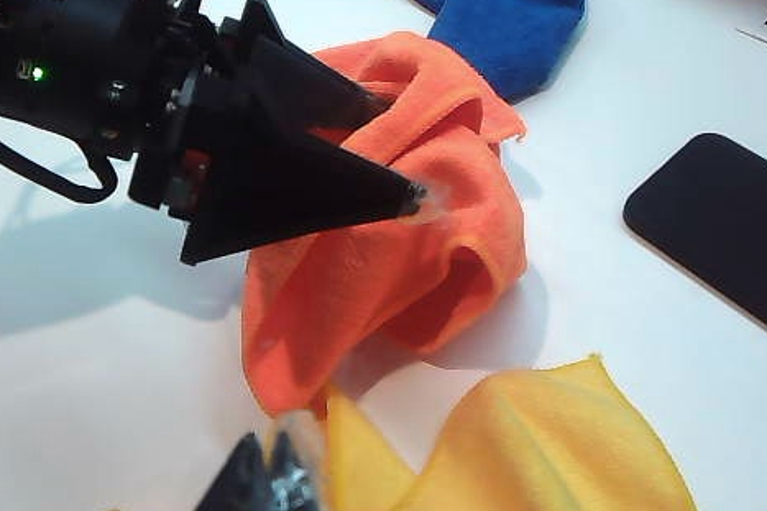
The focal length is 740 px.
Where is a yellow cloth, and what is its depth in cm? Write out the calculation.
Location: (547, 464)
Edges: (327, 455), (669, 455)
Size in the image = 669 − 327 = 342 px
True size ≈ 13.7 cm
Depth = focal length × true size ÷ size in the image = 740 × 13.7 ÷ 342 = 29.6 cm
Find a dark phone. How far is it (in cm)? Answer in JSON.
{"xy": [754, 232], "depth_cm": 37.4}
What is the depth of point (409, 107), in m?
0.30
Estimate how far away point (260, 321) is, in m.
0.33
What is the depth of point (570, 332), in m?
0.36
